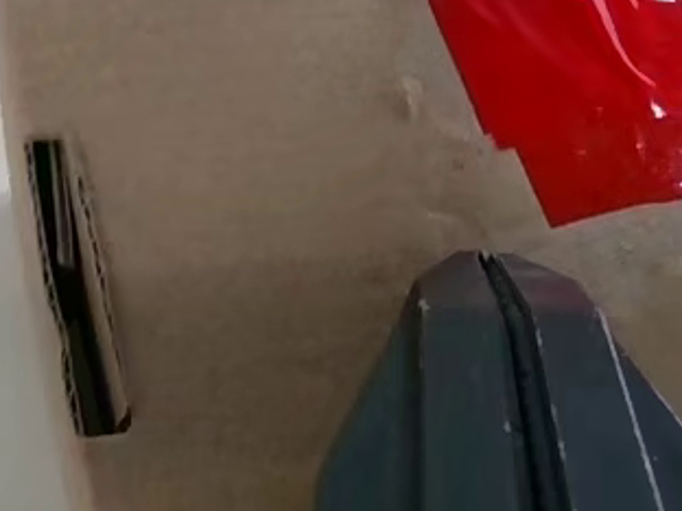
Input: How far is the red tape at (602, 60) away from the spot at pixel (112, 276)?
A: 29.1 centimetres B: 7.4 centimetres C: 14.6 centimetres
Output: B: 7.4 centimetres
Input: Say the depth of the red tape at (602, 60).
A: 28.3 centimetres B: 43.3 centimetres C: 12.0 centimetres D: 18.5 centimetres
Output: C: 12.0 centimetres
Input: How far off is the spot at pixel (337, 51) from whoever took this picture?
A: 11.3 centimetres B: 4.0 centimetres C: 6.7 centimetres D: 18.9 centimetres
Output: A: 11.3 centimetres
Input: What depth does the camera see the spot at pixel (108, 455) at?
A: 8.7 centimetres B: 15.9 centimetres C: 2.6 centimetres D: 4.8 centimetres
Output: A: 8.7 centimetres
Input: If you stretched a string from the spot at pixel (189, 492) straight to the spot at pixel (66, 319), how long would it be?
A: 2.2 centimetres B: 0.2 centimetres C: 1.1 centimetres D: 0.5 centimetres
Output: A: 2.2 centimetres
Input: I want to know how far the spot at pixel (66, 319) is from the camera.
A: 6.5 centimetres B: 9.3 centimetres
Output: B: 9.3 centimetres
